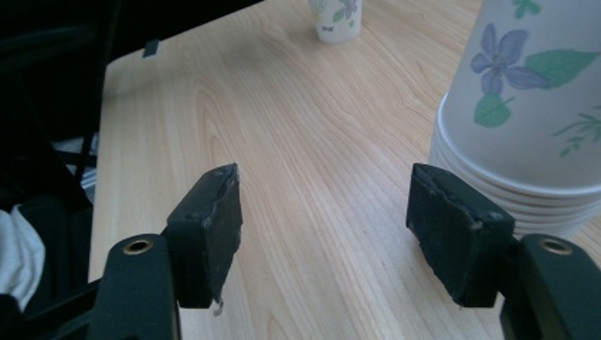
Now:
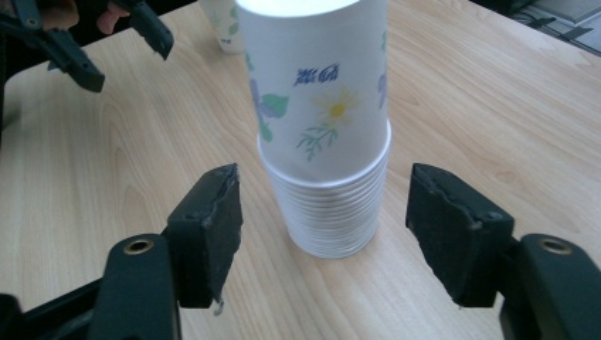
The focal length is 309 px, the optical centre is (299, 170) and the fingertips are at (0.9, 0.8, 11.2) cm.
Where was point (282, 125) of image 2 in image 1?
[547, 100]
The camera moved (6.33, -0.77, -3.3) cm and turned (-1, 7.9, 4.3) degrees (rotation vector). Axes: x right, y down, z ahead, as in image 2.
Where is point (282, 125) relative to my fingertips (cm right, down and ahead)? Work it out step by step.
In image 1: (547, 100)
Lens distortion: small
With the camera's turn undone = (547, 100) rotated by (1, -7.9, -4.3) degrees = (479, 86)
Parallax in x = 479 - 282 = 197 px
Pixels from centre = 479 - 299 = 180 px
Depth = (focal length · move right - pixels from centre · move ahead) / parallax = (309 · 6.33 - 180 · (-3.3)) / 197 = (1955.97 - (-594)) / 197 = 2549.97 / 197 = 12.9 cm
Right of the camera = (x - centre x) · depth / focal length = (282 - 299) · 12.9 / 309 = -0.7 cm
Down from the camera = (y - centre y) · depth / focal length = (125 - 170) · 12.9 / 309 = -1.9 cm
Offset = (right, down, depth) - fingertips = (-0.7, -1.9, 12.9) - (0.9, 0.8, 11.2) = (-1.6, -2.7, 1.7) cm
Between the fingers? no
